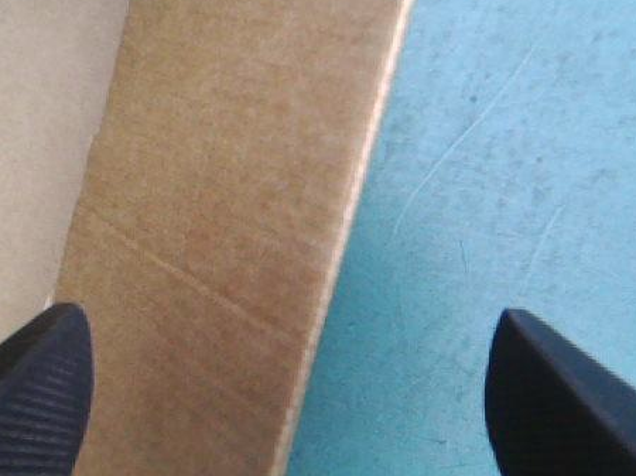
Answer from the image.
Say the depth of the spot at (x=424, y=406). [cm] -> approximately 26 centimeters
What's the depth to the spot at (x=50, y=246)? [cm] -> approximately 25 centimeters
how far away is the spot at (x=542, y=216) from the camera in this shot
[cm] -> approximately 25 centimeters
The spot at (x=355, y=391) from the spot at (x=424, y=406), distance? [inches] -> approximately 1 inch
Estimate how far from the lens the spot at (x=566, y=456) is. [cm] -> approximately 10 centimeters
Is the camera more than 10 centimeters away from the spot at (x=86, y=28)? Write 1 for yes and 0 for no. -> 1
